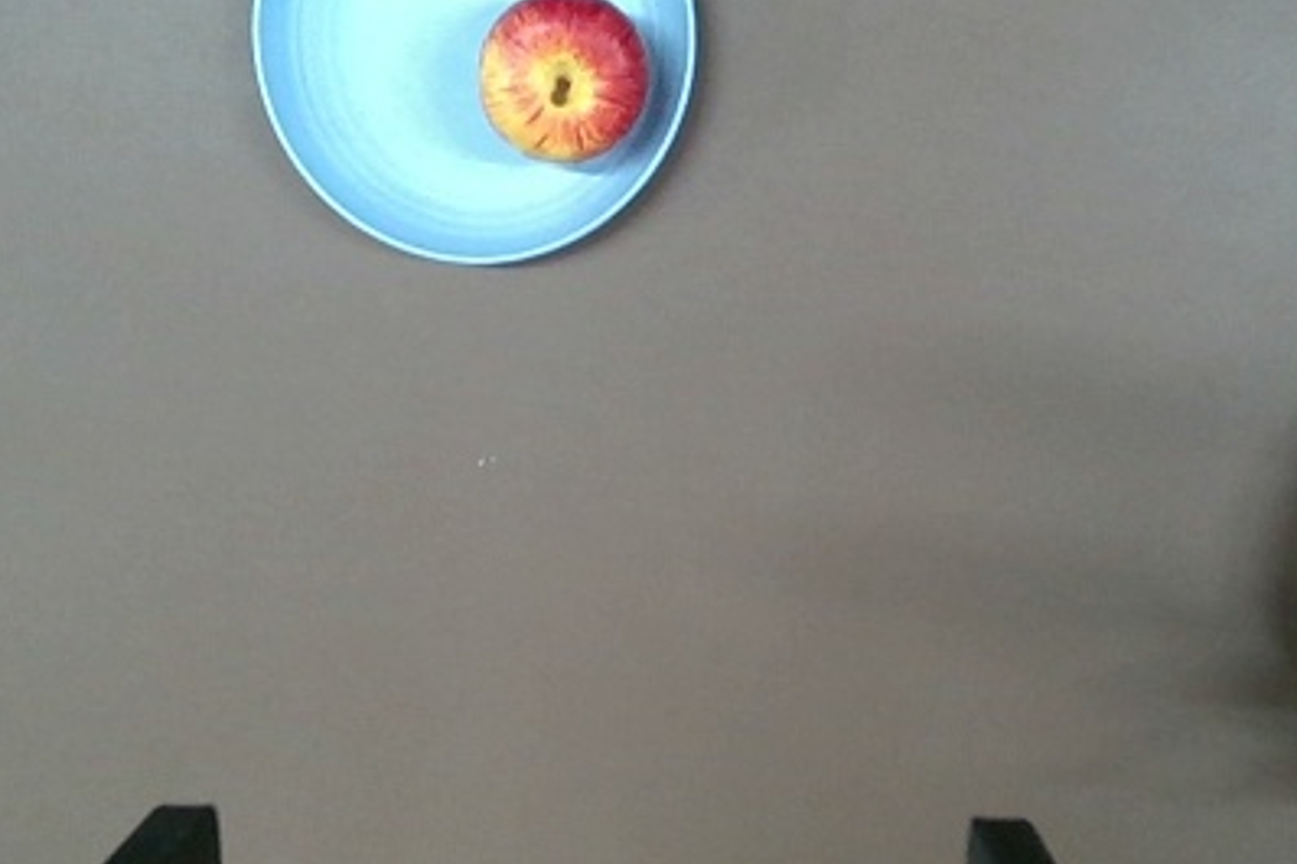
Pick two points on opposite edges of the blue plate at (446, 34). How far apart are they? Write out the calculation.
Actual size ≈ 20.0 cm
Endpoints: (255, 34), (695, 34)
Size in the image = 695 - 255 = 440 px
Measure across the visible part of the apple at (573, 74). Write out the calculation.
Actual size ≈ 6.9 cm
Endpoints: (480, 74), (646, 74)
Size in the image = 646 - 480 = 166 px
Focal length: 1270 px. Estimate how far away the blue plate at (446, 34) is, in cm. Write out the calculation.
Distance = focal length · actual size / size in the image = 1270 · 20.0 / 440 = 57.7 cm
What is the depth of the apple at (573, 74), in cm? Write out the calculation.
Distance = focal length · actual size / size in the image = 1270 · 6.9 / 166 = 52.8 cm
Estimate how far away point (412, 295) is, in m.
0.611
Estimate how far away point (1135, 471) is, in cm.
61.3
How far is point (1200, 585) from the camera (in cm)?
62.3
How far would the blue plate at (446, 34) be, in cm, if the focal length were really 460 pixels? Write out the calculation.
Distance = focal length · actual size / size in the image = 460 · 20.0 / 440 = 20.9 cm
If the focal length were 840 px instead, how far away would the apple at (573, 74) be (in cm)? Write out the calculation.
Distance = focal length · actual size / size in the image = 840 · 6.9 / 166 = 34.9 cm
